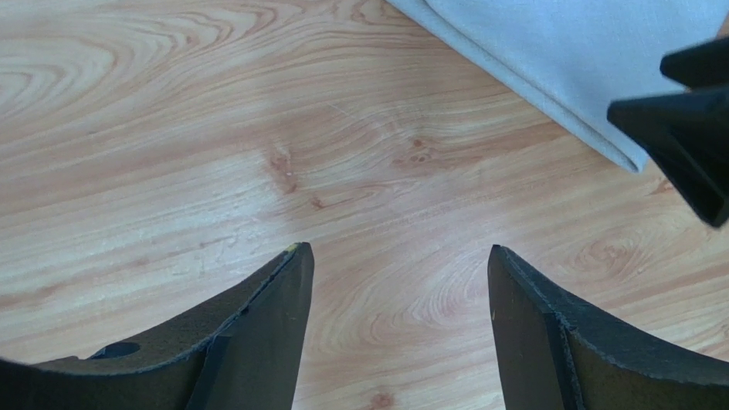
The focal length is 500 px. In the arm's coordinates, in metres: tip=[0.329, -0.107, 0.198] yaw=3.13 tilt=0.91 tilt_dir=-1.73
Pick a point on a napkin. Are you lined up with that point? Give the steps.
Napkin: pixel (585, 17)
Where the gripper would land, going straight down: (349, 229)
Offset right in the image ≈ 0.169 m
Offset up in the image ≈ 0.155 m
Image right, in the arm's axes = (cos(yaw), sin(yaw)) = (cos(3.13), sin(3.13)) = (-1.000, 0.012)
Image up, in the arm's axes = (-sin(yaw), cos(yaw)) = (-0.012, -1.000)
Move = offset right × image right + offset up × image up = 0.169 × (-1.000, 0.012) + 0.155 × (-0.012, -1.000) = (-0.171, -0.153) m
Goal = tip + move = (0.329, -0.107) + (-0.171, -0.153) = (0.158, -0.260) m
Length of the move = √((-0.171)² + (-0.153)²) = 0.229 m
Lined up (within 0.02 m)? 0.229 ≥ 0.02, so no
